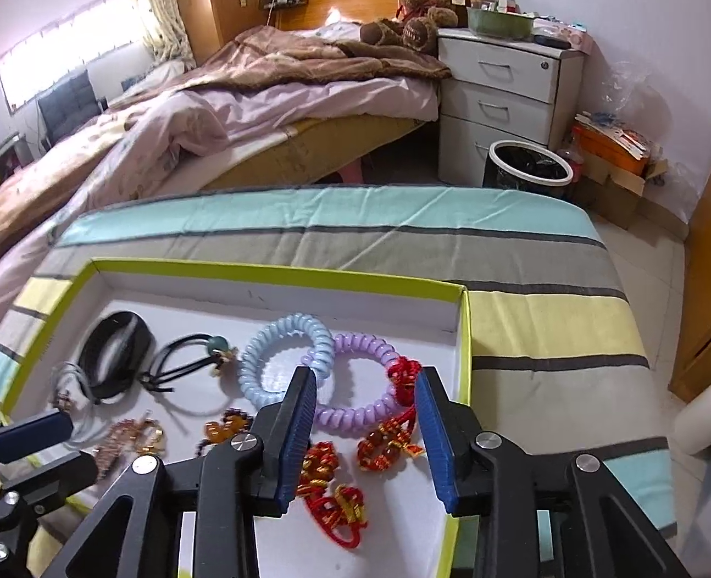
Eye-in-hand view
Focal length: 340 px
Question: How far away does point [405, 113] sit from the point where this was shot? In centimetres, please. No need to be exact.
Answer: The camera is 90 cm from point [405, 113].

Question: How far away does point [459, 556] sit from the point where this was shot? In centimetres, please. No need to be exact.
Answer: The camera is 10 cm from point [459, 556].

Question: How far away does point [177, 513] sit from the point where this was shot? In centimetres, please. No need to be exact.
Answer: The camera is 6 cm from point [177, 513].

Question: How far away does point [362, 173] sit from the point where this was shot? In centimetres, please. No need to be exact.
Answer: The camera is 116 cm from point [362, 173].

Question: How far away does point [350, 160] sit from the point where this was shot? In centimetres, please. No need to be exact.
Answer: The camera is 93 cm from point [350, 160].

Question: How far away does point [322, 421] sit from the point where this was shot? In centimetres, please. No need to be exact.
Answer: The camera is 14 cm from point [322, 421].

